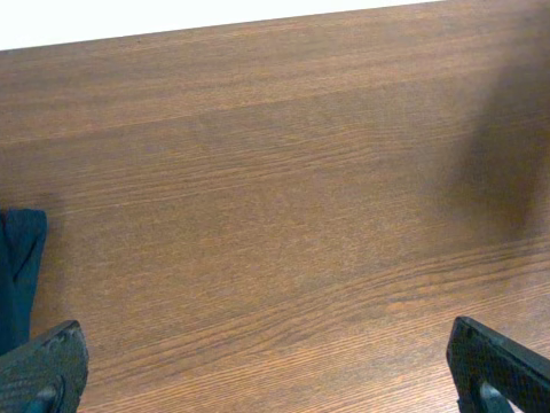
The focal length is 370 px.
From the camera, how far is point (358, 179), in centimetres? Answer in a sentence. Point (358, 179) sits 42.0 cm from the camera.
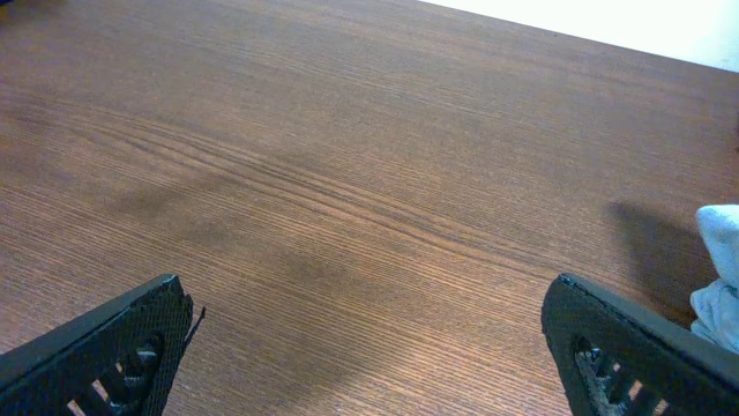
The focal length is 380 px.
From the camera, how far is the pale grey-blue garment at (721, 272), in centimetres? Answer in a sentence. The pale grey-blue garment at (721, 272) sits 23.5 cm from the camera.
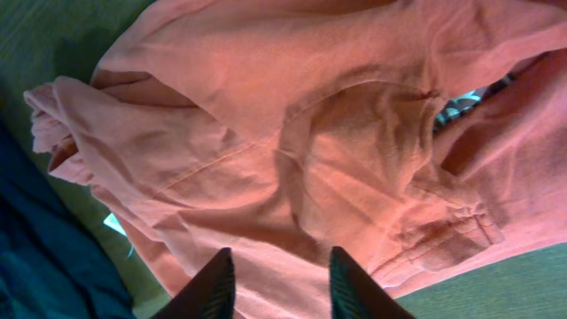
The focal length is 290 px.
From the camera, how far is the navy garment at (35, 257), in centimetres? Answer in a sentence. The navy garment at (35, 257) sits 22.6 cm from the camera.
